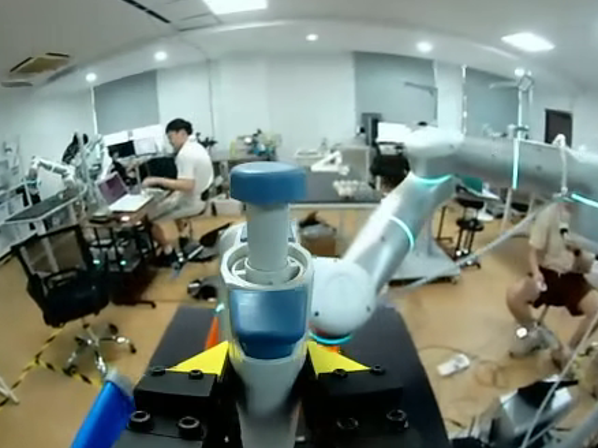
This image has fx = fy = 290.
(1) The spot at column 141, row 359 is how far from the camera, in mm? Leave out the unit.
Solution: 1457
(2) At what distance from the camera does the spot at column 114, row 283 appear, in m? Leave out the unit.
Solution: 2.080
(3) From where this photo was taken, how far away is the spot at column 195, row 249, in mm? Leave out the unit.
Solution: 2041
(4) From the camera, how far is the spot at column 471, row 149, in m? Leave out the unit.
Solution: 0.490
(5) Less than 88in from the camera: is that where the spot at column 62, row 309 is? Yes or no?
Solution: Yes.
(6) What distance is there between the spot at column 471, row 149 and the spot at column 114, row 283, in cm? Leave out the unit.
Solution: 257.5
